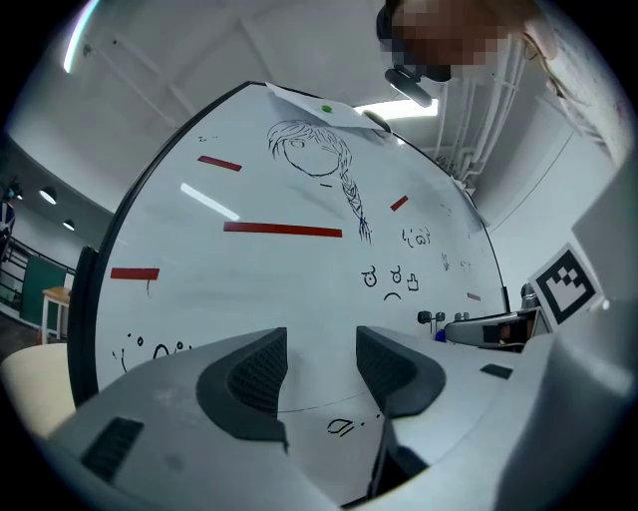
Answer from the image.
**Question:** quick q: pixel (260,224) farther from cam than pixel (365,118)? Yes or no?
**Answer:** no

**Question:** So which is further, pixel (344,250) or pixel (429,212)?
**Answer:** pixel (429,212)

**Question:** Guess how far pixel (338,136) is from the lens.
**Answer:** roughly 27.4 centimeters

